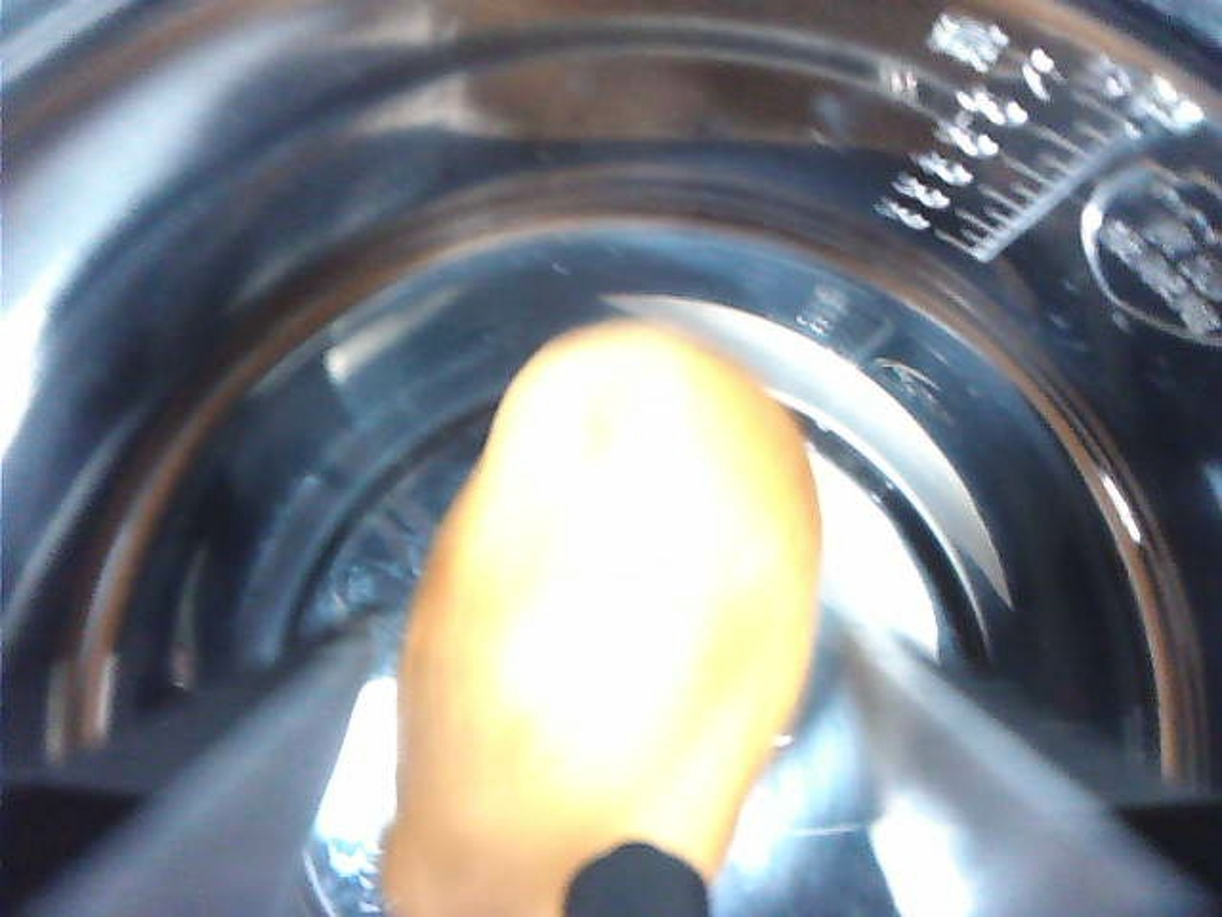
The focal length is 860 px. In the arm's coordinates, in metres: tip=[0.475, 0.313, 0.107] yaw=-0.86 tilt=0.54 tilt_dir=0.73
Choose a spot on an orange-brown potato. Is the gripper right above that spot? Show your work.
Orange-brown potato: at (611, 612)
Spot straight below the gripper: (633, 662)
Error right in the image ≈ -0.003 m
Error up in the image ≈ 0.008 m
Image right, in the arm's axes = (cos(yaw), sin(yaw)) = (cos(-0.86), sin(-0.86)) = (0.652, -0.758)
Image up, in the arm's axes = (-sin(yaw), cos(yaw)) = (0.758, 0.652)
Move = error right * image right + error up * image up = -0.003 * (0.652, -0.758) + 0.008 * (0.758, 0.652) = (0.004, 0.007) m
Goal = tip + move = (0.475, 0.313) + (0.004, 0.007) = (0.479, 0.320) m
Length of the move = sqrt(0.004^2 + 0.007^2) = 0.008 m
Lined up (within 0.02 m)? 0.008 < 0.02, so yes
